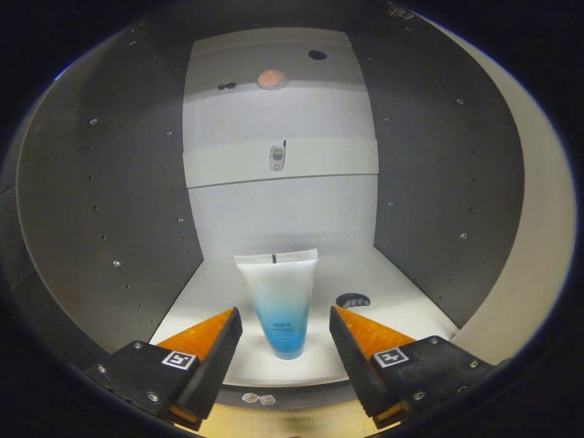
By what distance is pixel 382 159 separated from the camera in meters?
0.31

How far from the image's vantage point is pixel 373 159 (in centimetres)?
32.6

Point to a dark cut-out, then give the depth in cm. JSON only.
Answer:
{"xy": [353, 300], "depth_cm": 23.0}

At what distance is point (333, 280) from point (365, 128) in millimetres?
304

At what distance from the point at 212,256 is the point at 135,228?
202 millimetres

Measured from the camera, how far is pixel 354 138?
0.31 metres

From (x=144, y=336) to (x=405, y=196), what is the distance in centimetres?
39.3

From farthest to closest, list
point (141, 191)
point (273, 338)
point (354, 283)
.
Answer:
1. point (354, 283)
2. point (141, 191)
3. point (273, 338)

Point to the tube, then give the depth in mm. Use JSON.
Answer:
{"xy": [281, 301], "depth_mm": 110}

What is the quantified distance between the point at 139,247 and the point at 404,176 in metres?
0.36

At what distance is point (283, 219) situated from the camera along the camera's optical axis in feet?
1.14

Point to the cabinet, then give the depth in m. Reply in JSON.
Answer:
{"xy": [137, 201], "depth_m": 0.178}

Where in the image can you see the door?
(538,243)

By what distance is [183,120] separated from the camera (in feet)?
0.91

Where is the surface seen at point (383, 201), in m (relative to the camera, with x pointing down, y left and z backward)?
(-0.037, -0.161, -0.324)

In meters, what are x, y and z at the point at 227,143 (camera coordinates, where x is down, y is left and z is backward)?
(-0.147, 0.106, -0.300)

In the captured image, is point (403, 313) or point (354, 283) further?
point (354, 283)

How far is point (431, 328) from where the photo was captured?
0.493ft

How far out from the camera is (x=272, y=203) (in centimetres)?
33.6

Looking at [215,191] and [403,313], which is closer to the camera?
[403,313]

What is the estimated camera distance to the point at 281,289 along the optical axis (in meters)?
0.11
